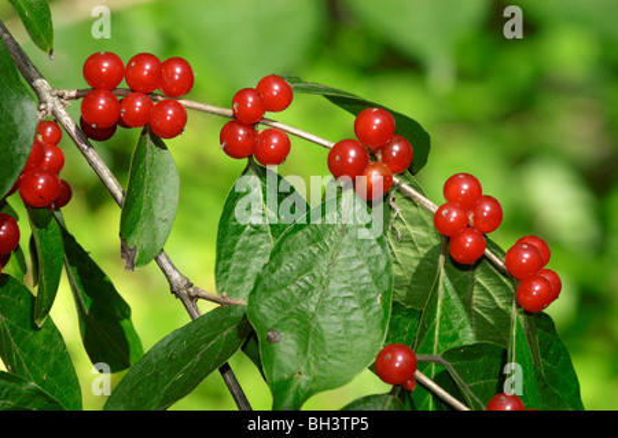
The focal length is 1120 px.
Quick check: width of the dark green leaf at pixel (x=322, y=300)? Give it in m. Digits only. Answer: 0.023
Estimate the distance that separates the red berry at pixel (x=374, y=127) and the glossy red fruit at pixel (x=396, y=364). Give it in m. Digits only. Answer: 0.043
